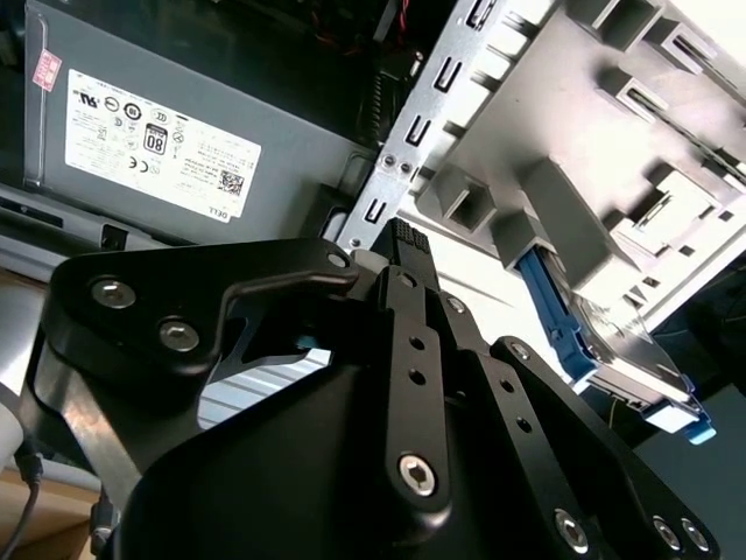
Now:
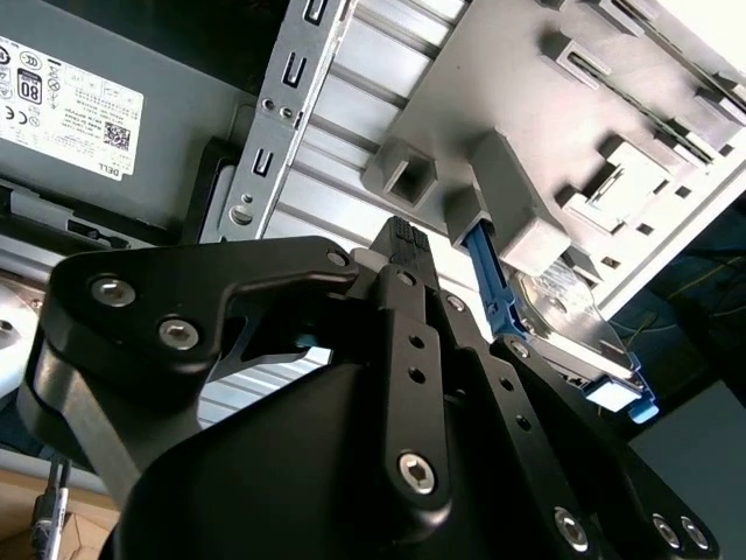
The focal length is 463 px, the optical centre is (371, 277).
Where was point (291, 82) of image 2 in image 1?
[413, 141]
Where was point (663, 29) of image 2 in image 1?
[720, 67]
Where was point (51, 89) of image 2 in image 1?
[175, 141]
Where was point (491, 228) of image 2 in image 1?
[545, 253]
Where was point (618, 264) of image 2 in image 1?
[658, 283]
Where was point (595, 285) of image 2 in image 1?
[640, 306]
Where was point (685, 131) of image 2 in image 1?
[735, 161]
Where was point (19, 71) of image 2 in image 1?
[147, 126]
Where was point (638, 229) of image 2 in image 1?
[680, 251]
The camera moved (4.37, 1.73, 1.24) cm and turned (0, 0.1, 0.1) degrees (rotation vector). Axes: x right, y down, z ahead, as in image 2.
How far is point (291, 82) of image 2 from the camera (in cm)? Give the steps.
In image 1: (413, 141)
Lens distortion: small
Without the rotation = (413, 141) rotated by (0, -0.1, -0.1) degrees = (412, 141)
Disparity in x = 412 − 291 = 121 px
Pixels from centre = 412 − 371 = 41 px
Depth = (focal length × move right − pixels from centre × move ahead) / disparity = (463 × 4.37 − 41 × 1.24) / 121 = (2023.31 − 50.84) / 121 = 1972.47 / 121 = 16.3 cm
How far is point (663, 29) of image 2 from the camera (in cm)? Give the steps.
In image 1: (720, 67)
Lens distortion: small
Without the rotation = (720, 67) rotated by (0, -0.1, -0.1) degrees = (718, 67)
Disparity in x = 718 − 663 = 55 px
Pixels from centre = 718 − 371 = 347 px
Depth = (focal length × move right − pixels from centre × move ahead) / disparity = (463 × 4.37 − 347 × 1.24) / 55 = (2023.31 − 430.28) / 55 = 1593.03 / 55 = 29.0 cm
